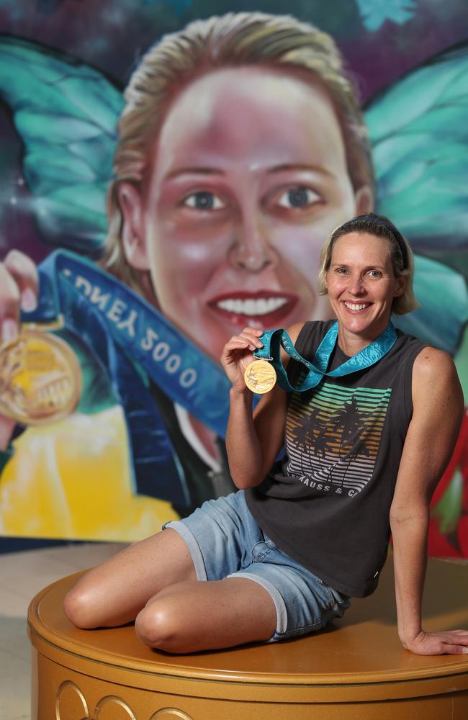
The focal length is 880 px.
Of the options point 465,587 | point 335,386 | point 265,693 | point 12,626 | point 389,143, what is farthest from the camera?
point 389,143

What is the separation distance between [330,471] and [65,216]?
2874 millimetres

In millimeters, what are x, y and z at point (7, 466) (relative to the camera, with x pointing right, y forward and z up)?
(-1183, 4590, -555)

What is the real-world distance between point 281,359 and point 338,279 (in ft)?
0.90

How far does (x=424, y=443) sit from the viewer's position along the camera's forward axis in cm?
191

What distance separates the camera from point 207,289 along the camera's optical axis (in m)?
4.38

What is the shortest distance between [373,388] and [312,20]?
2764 mm

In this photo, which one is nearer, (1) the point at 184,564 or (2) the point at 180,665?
(2) the point at 180,665

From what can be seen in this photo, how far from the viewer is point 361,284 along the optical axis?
6.50ft

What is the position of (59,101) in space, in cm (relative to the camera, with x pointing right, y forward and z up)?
(-89, 449, 132)

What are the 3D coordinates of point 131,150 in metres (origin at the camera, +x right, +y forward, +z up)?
(-0.52, 4.43, 1.06)

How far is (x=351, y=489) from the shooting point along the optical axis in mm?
2035

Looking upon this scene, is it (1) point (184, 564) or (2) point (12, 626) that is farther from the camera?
(2) point (12, 626)

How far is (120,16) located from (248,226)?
127cm

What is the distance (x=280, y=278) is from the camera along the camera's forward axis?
4266 mm

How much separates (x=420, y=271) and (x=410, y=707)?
2613mm

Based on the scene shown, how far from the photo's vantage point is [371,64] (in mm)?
4121

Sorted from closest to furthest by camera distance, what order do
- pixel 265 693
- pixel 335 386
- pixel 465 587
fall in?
pixel 265 693 < pixel 335 386 < pixel 465 587

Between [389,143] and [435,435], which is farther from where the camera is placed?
[389,143]

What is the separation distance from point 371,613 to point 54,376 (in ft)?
8.92

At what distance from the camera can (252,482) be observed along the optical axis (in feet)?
7.09

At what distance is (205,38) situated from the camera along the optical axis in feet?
14.2

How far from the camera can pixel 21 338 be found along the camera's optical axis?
4605 millimetres
